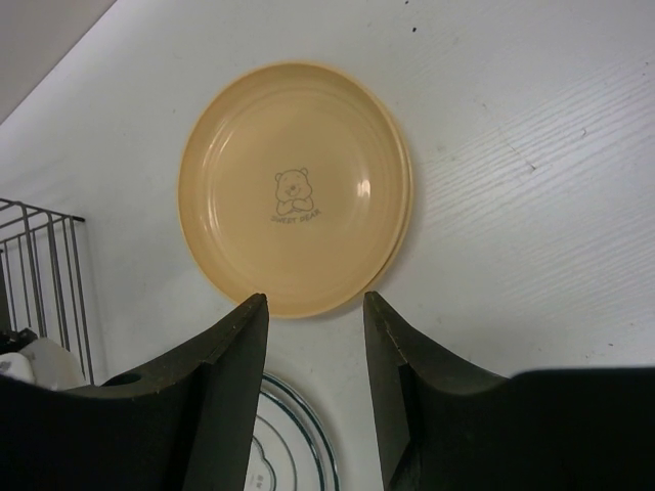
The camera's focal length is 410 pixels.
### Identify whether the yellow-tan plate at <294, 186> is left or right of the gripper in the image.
Left.

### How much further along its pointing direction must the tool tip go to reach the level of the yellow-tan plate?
17.7 cm.

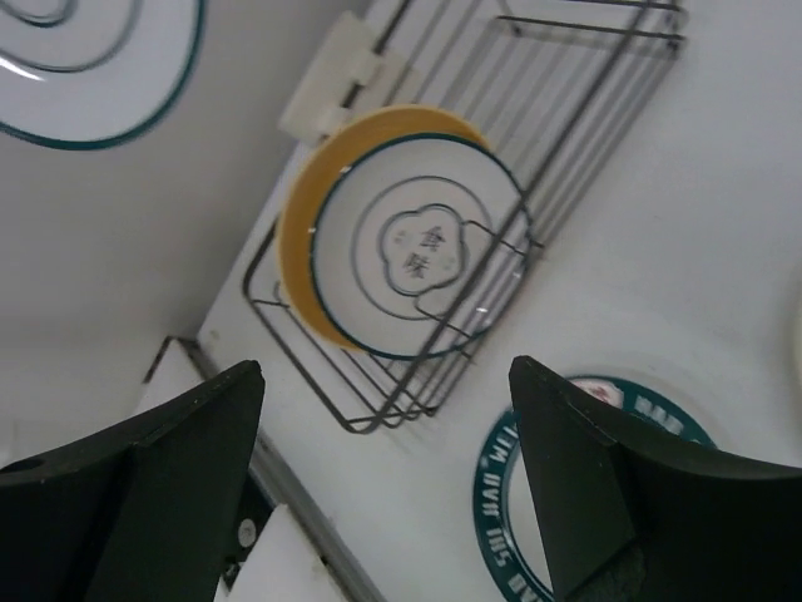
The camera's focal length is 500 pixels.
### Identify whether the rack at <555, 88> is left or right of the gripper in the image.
Right.

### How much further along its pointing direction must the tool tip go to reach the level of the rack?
36.6 cm.

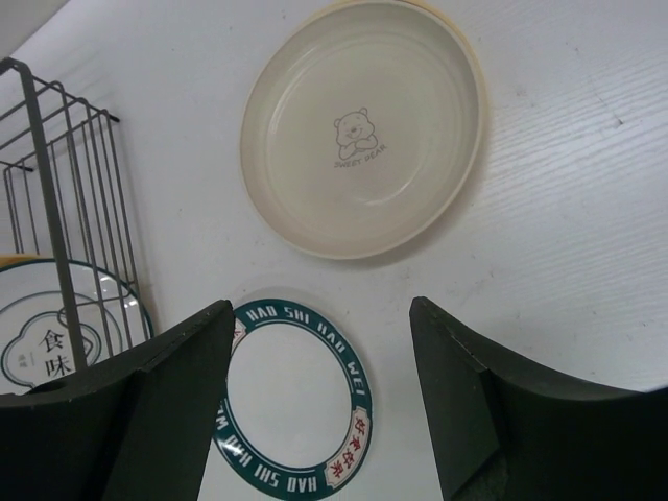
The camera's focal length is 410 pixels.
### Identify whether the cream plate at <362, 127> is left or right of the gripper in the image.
Right.

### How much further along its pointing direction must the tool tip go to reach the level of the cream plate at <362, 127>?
20.4 cm.

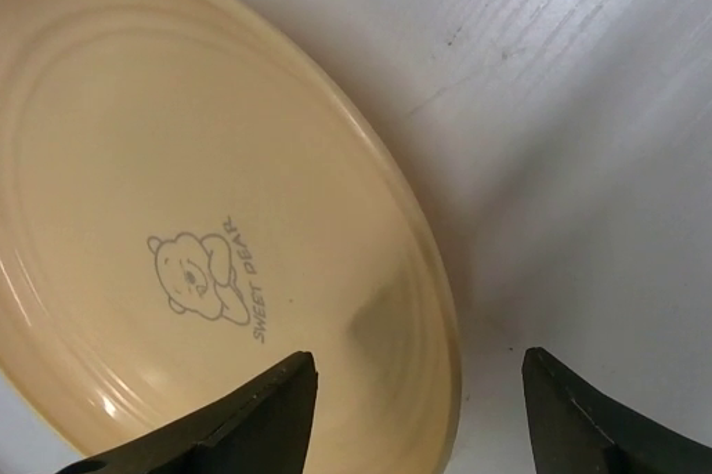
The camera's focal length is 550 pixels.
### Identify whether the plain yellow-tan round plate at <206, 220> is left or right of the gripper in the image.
Left.

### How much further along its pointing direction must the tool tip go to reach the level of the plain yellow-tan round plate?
4.8 cm.

